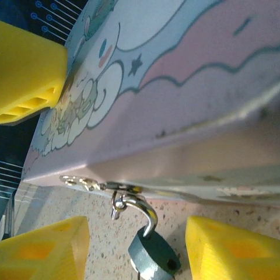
Tell me the sideways distance I'd have to cover to line up with the hasp at column 83, row 183. Measure in inches.
0.8 inches left
Tell me the sideways distance I'd have to cover to line up with the padlock at column 153, row 254. Measure in inches.
0.3 inches right
How much does the wrist need to advance for the fingertips to be even with the hasp at column 83, row 183 (inches)?
0.2 inches
